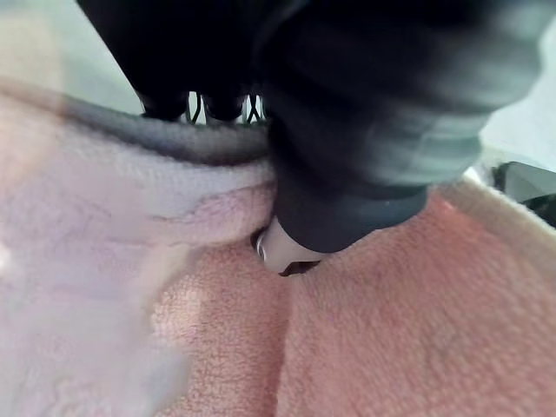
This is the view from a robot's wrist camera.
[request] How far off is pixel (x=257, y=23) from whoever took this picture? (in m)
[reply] 0.06 m
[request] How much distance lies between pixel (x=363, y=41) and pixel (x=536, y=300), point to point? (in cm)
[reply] 11 cm
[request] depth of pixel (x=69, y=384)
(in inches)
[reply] 5 in
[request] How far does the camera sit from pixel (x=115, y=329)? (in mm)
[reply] 126 mm
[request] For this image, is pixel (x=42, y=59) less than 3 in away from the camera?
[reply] nope
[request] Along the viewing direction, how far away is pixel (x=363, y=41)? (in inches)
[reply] 2 in
